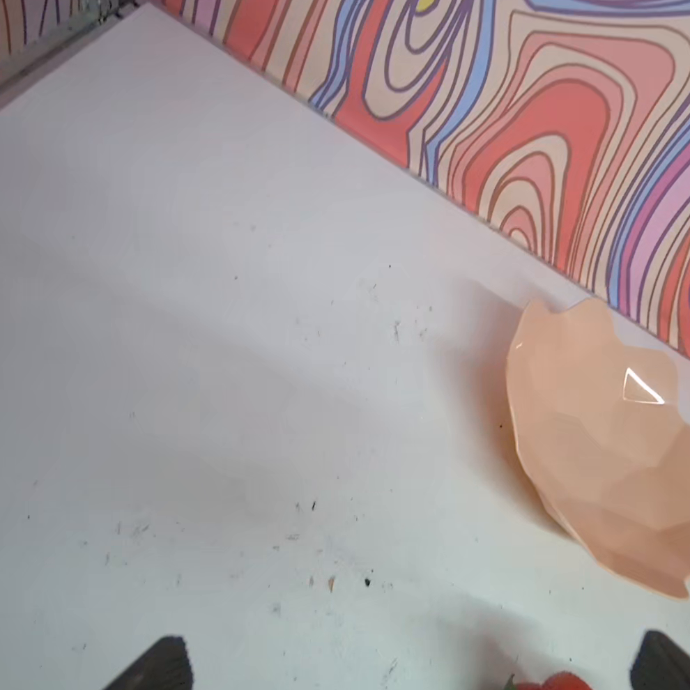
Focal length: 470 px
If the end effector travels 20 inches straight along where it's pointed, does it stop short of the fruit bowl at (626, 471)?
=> no
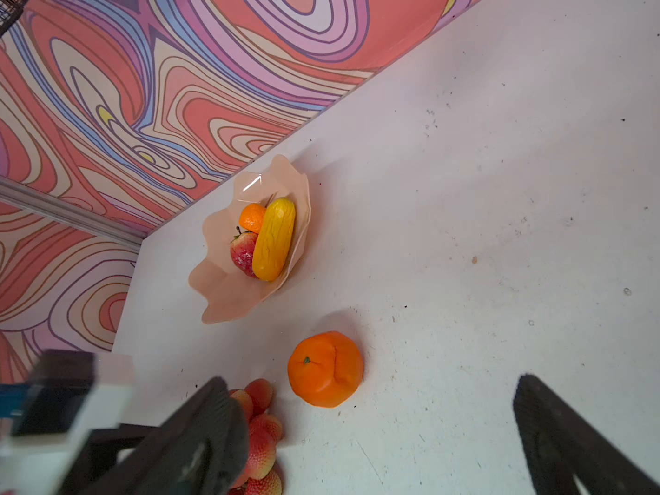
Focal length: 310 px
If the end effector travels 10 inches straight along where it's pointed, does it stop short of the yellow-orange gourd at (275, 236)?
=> yes
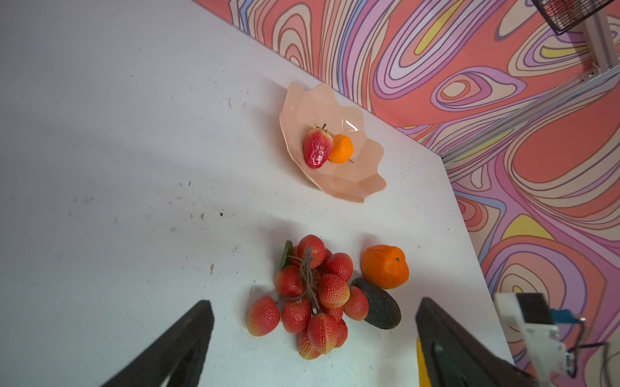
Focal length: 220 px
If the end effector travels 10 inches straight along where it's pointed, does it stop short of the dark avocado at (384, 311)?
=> no
